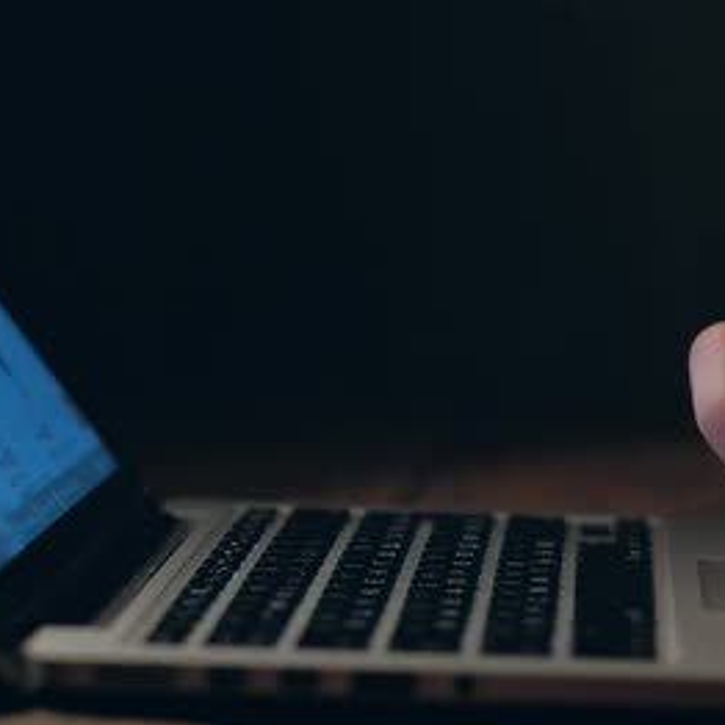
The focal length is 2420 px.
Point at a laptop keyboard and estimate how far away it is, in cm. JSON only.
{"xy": [427, 588], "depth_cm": 51.9}
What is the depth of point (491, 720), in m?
0.483
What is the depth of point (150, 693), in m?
0.486
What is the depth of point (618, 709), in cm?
48.4
